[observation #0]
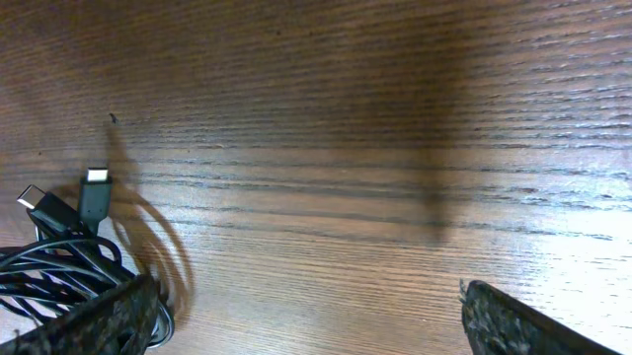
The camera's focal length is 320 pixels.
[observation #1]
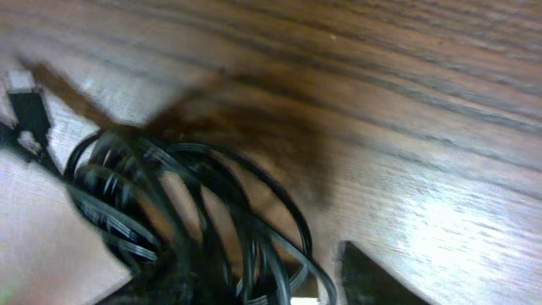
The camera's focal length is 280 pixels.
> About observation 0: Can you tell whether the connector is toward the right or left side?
Left.
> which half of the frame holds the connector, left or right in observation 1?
Left.
